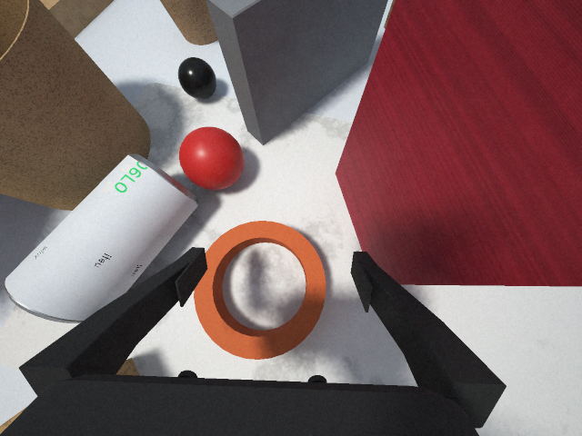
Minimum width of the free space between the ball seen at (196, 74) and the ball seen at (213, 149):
6 centimetres
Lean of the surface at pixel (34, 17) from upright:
1°
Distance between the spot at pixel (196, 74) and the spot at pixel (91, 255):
20 centimetres
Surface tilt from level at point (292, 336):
0°
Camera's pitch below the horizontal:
73°
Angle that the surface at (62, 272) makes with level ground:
23°
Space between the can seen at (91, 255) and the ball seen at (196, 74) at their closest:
10 centimetres
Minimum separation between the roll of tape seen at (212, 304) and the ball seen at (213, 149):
4 centimetres
